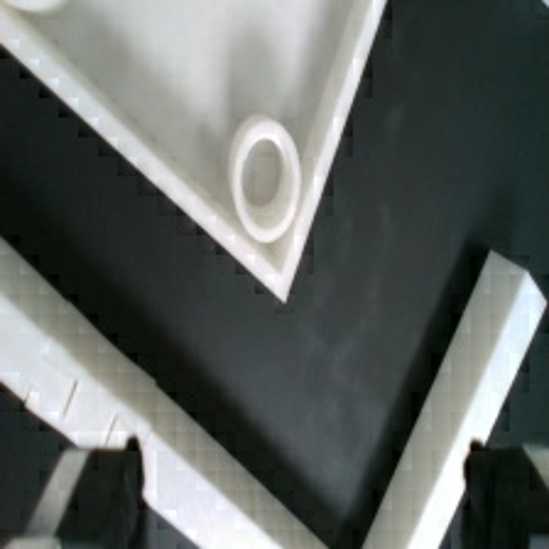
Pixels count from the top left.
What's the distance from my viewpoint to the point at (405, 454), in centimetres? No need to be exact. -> about 25 cm
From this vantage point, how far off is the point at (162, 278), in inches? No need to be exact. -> about 8 in
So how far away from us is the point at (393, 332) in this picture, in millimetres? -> about 238 mm
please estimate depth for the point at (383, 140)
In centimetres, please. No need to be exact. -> about 22 cm
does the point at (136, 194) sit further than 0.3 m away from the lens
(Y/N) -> N
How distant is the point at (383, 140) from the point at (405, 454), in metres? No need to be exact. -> about 0.11 m
